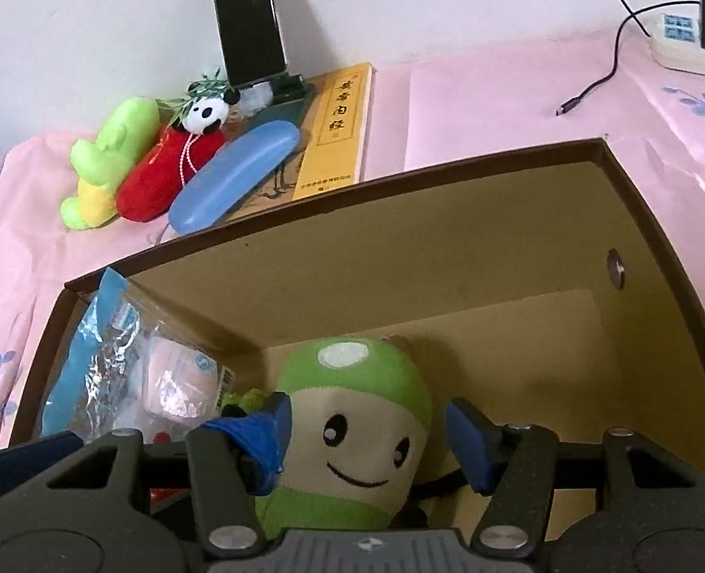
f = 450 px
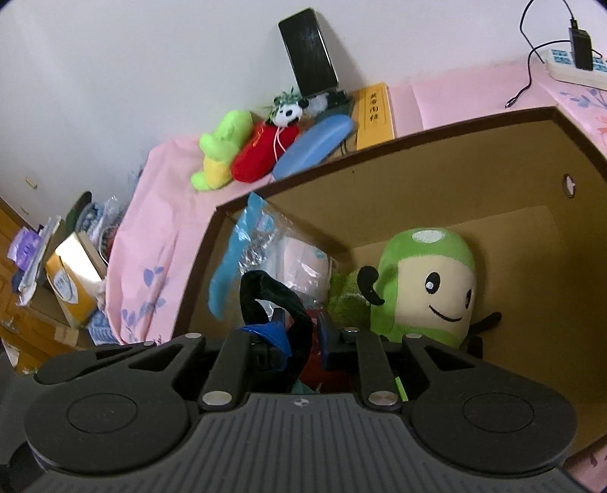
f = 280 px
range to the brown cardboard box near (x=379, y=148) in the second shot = 0.20 m
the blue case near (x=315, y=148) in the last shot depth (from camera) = 0.40 m
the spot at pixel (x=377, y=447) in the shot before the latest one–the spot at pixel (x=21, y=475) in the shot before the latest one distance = 0.16 m
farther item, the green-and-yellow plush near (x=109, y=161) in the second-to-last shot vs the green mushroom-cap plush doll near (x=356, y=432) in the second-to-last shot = the green-and-yellow plush
